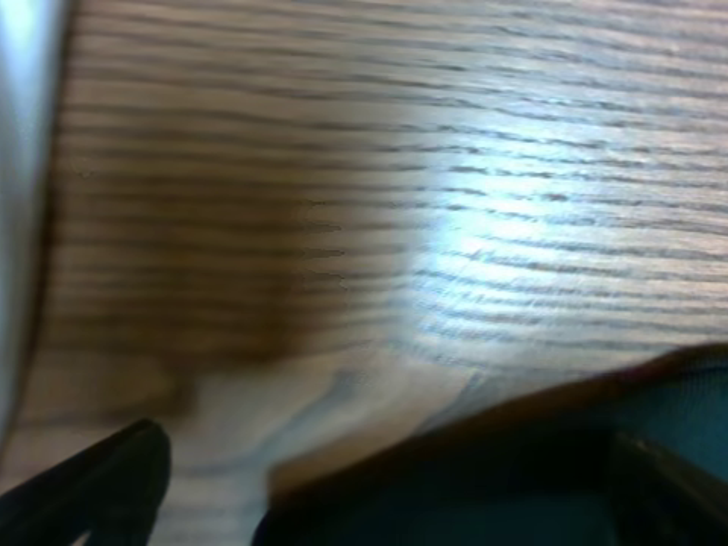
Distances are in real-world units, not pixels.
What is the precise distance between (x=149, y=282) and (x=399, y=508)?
76 mm

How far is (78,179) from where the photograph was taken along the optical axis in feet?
0.349

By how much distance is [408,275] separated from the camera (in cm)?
10.9

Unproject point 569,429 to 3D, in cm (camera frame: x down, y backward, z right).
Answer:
(3.6, -11.1, 4.8)

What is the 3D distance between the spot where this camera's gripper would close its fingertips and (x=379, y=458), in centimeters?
2.0

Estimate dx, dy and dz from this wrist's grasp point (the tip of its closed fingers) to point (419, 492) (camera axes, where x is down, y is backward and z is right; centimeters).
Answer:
(1.7, -1.8, 0.9)

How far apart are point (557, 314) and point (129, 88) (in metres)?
0.104

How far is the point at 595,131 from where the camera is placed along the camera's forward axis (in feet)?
0.345

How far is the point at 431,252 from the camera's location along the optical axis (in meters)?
0.108

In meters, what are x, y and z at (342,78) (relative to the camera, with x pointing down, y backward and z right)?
(-0.041, -0.104, -0.004)

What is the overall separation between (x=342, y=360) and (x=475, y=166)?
0.052 meters

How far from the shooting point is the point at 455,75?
0.104 m

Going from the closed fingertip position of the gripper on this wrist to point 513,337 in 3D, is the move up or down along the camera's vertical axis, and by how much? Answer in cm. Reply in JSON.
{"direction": "up", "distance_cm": 1.9}

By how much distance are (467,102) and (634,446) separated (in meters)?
0.075

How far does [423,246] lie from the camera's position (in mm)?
108

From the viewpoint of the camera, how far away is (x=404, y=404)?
0.112 m

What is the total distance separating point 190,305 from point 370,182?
0.156 feet

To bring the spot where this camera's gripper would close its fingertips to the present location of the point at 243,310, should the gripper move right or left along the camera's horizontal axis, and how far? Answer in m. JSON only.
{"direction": "left", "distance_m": 0.030}

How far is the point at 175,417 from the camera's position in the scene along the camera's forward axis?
0.112 m

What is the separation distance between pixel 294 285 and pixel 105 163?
0.155 ft

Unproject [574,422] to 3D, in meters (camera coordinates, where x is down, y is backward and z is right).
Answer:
(0.035, -0.111, 0.049)

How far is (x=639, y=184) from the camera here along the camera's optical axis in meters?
0.106
